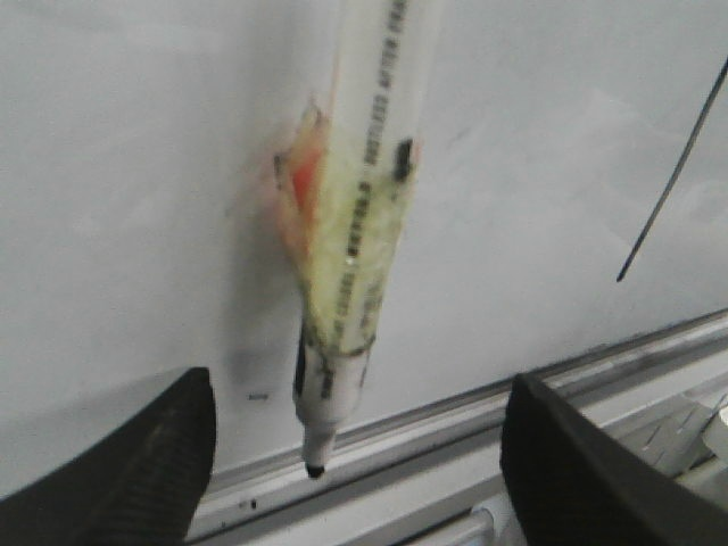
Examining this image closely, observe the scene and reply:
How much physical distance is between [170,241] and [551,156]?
0.098 m

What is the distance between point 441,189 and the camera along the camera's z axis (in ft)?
0.438

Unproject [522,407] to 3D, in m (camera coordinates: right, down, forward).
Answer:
(0.029, 0.029, 0.103)

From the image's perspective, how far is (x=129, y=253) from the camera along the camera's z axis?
0.102 m

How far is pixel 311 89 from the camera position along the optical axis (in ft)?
0.334

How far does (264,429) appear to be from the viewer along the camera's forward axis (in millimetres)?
149

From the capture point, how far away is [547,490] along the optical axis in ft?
0.306

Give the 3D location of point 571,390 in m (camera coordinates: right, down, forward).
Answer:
(0.083, 0.057, 0.227)

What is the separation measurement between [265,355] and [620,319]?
0.154m

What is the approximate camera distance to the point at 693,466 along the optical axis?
0.475 metres

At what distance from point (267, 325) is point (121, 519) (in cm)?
6.1

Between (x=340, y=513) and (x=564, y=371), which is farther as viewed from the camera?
(x=564, y=371)

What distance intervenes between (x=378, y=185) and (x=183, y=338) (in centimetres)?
5.7

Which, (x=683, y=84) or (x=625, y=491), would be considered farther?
(x=683, y=84)

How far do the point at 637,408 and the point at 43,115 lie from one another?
291 mm

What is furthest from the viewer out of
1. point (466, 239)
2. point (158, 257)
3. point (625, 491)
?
point (466, 239)

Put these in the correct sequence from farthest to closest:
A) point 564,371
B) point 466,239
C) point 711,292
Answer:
point 711,292, point 564,371, point 466,239

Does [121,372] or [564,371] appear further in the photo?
[564,371]

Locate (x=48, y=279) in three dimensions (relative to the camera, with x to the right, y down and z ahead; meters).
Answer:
(-0.054, 0.005, 0.097)

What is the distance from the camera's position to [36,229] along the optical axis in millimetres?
92

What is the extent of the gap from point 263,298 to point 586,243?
0.110 meters

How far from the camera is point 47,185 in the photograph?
0.292 feet

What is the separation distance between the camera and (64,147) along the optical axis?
0.286 feet
